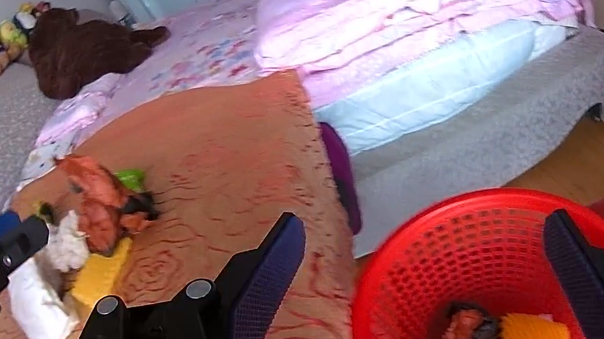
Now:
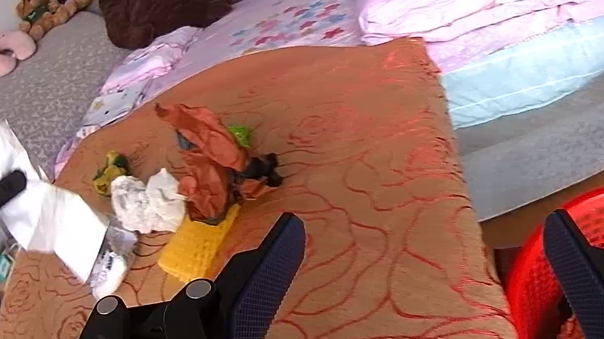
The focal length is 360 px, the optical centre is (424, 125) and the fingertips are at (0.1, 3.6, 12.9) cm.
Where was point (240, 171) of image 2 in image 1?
[121, 208]
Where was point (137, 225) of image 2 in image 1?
[57, 263]
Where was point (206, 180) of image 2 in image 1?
[96, 218]
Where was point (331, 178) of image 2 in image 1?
[199, 210]
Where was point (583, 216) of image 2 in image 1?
[436, 228]
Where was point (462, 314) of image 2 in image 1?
[287, 324]
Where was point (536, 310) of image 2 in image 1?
[415, 321]
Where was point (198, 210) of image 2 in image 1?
[94, 244]
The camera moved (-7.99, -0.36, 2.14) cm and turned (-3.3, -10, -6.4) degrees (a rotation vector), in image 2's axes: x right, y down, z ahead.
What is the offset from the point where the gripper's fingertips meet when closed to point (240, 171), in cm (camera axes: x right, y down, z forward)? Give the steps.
Same point in image 1: (121, 208)
Lens distortion: too large to triangulate
Depth by eye ≈ 22.1 cm
Right of the camera ≈ -12.5 cm
Down from the camera ≈ 3.2 cm
Offset = (right, down, depth) - fingertips = (-12.5, 3.2, 22.1) - (0.1, 3.6, 12.9) = (-12.6, -0.4, 9.2) cm
Between the fingers? no
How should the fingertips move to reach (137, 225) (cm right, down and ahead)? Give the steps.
Same point in image 1: (57, 263)
Lens distortion: too large to triangulate
Depth by eye ≈ 21.5 cm
Right of the camera ≈ -23.5 cm
Down from the camera ≈ 8.3 cm
Offset = (right, down, depth) - fingertips = (-23.5, 8.3, 21.5) - (0.1, 3.6, 12.9) = (-23.6, 4.7, 8.6) cm
Between the fingers? no
